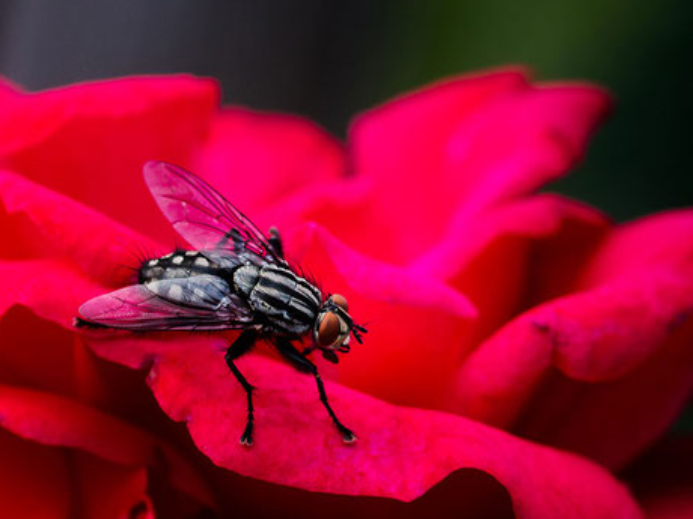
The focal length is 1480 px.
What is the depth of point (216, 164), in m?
0.099
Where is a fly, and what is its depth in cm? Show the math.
Position in the image: (226, 288)
Endpoints: (145, 179), (338, 360)
Apparent size = √((338 - 145)² + (360 - 179)²) = 265 px
True size ≈ 1.4 cm
Depth = focal length · true size / apparent size = 1480 · 1.4 / 265 = 7.8 cm
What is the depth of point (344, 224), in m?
0.086
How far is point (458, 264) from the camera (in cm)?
7.7
